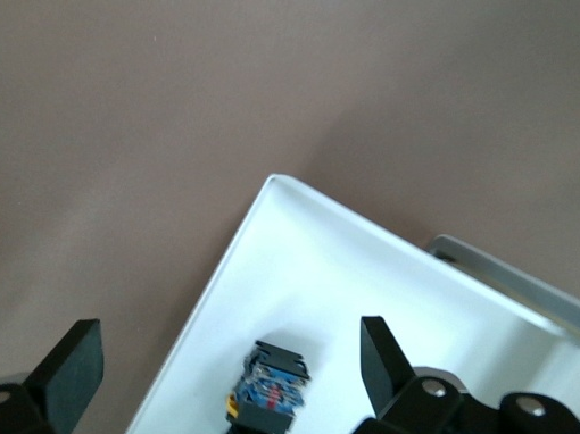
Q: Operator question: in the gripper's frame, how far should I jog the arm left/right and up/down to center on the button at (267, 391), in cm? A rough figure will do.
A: 2 centimetres to the right, then 8 centimetres down
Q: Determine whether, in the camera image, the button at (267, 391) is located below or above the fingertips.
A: below
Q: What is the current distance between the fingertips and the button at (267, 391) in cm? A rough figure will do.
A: about 11 centimetres
